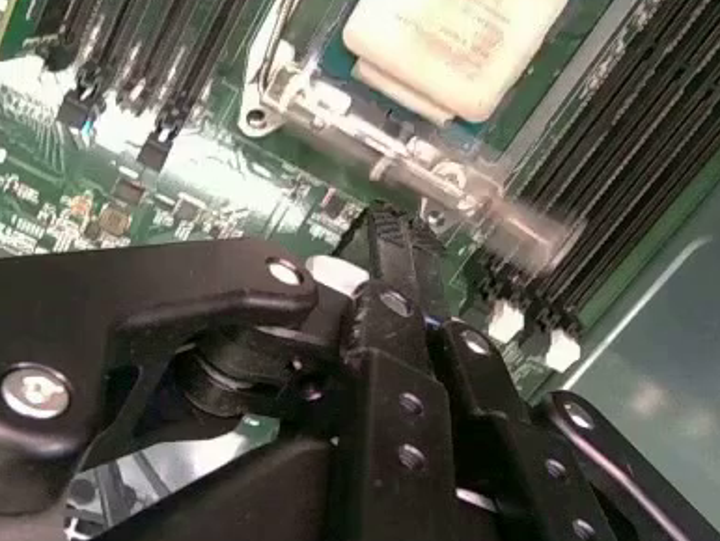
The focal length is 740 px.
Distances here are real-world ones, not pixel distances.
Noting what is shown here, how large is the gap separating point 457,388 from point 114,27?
12.3 cm

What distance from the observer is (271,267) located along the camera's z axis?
0.117 m

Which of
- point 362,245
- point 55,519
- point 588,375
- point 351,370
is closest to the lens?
point 55,519

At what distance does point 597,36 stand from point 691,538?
128 millimetres

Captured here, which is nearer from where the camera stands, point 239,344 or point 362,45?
point 239,344

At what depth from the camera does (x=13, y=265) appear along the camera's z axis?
3.25 inches

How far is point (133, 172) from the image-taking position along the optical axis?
0.647 feet

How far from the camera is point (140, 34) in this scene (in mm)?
178

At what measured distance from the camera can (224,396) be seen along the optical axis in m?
0.107

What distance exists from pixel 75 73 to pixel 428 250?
0.312 ft

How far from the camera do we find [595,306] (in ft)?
0.732

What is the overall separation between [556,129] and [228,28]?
88 mm

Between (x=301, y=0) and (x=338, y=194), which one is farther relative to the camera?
(x=338, y=194)

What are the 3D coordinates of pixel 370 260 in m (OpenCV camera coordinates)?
(0.002, -0.002, 0.149)

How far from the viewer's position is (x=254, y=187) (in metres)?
0.201

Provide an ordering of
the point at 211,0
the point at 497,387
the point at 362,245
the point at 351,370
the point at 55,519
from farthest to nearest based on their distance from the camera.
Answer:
1. the point at 211,0
2. the point at 362,245
3. the point at 497,387
4. the point at 351,370
5. the point at 55,519

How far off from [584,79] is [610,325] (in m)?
0.074

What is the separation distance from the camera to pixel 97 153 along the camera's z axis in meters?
0.194

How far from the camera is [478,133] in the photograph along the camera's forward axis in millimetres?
193

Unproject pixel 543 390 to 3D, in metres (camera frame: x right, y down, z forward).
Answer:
(0.059, 0.038, 0.237)

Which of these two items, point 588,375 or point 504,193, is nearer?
point 504,193

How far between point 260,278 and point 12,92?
11.4 cm

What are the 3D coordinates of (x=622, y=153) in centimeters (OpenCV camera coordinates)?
(7.0, -3.1, 20.0)
